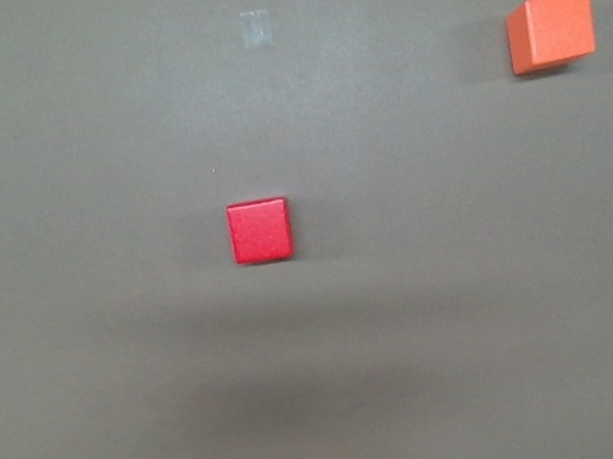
What's the grasp width for the red block @ (260, 228) (inches)?
2.0 inches or so.
